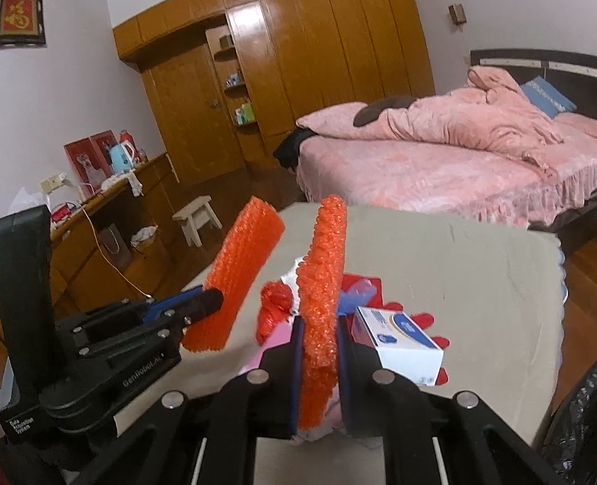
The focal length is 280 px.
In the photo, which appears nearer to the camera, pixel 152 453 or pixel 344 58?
pixel 152 453

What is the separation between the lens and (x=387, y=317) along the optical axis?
0.791 ft

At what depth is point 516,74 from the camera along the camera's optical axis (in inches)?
57.44

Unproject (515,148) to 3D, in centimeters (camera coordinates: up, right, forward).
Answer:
(35.3, 75.5, 70.5)

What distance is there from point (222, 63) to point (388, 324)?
3462 mm

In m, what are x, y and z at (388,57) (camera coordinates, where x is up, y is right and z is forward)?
(2.262, 1.027, 2.639)

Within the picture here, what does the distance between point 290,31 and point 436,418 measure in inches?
131.95

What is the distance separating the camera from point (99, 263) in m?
1.025

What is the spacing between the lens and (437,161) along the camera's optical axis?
2.656 feet

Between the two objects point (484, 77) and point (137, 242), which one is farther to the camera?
point (137, 242)

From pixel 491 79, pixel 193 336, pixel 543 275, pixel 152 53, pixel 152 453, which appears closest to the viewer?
pixel 152 453

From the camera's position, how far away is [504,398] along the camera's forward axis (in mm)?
168

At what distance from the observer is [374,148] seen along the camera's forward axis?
1072mm

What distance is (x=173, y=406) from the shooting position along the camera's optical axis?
6.2 cm

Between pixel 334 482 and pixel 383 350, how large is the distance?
0.129 metres

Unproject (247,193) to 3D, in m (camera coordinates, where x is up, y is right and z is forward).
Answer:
(0.480, -0.499, 2.644)

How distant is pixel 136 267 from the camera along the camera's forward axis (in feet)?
4.249

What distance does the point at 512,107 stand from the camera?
2.849 feet

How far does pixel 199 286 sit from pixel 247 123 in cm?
324.8

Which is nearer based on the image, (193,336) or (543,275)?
(193,336)

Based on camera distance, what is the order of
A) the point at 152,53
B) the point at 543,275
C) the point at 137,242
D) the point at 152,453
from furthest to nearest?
the point at 152,53 > the point at 137,242 > the point at 543,275 > the point at 152,453

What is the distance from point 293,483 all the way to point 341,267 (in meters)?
0.196

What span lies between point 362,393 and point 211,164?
383.7 centimetres
